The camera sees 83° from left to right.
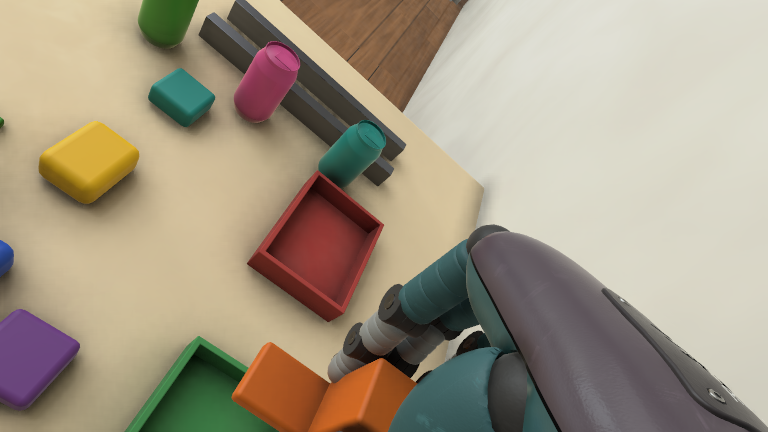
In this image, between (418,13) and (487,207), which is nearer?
(487,207)

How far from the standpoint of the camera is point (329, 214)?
0.498 meters

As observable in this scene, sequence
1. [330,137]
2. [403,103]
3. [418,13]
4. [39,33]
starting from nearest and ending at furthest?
[39,33]
[330,137]
[403,103]
[418,13]

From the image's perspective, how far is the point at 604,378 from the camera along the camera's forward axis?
7.7 centimetres

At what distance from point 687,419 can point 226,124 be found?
480 millimetres

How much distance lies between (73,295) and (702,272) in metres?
0.464

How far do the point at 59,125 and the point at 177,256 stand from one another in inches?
5.79

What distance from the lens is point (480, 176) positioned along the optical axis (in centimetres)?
79.4

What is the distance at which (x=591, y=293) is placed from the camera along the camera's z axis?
3.97 inches

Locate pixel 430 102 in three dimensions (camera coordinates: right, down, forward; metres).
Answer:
(0.184, -0.449, 1.720)

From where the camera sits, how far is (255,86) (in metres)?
0.451

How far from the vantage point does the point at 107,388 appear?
305mm

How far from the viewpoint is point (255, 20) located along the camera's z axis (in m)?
0.540

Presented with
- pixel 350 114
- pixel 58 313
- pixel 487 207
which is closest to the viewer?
pixel 58 313

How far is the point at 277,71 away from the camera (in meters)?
0.436

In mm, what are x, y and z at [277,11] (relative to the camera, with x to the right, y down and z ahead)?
(-152, -292, 622)

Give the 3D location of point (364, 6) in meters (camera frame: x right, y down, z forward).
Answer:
(-0.108, -1.165, 2.421)

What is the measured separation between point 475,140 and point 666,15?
1.328 ft

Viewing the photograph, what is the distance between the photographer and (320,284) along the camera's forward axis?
1.464 ft

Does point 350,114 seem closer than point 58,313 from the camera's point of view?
No

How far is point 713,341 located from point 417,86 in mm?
2226

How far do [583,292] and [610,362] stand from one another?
0.023 m
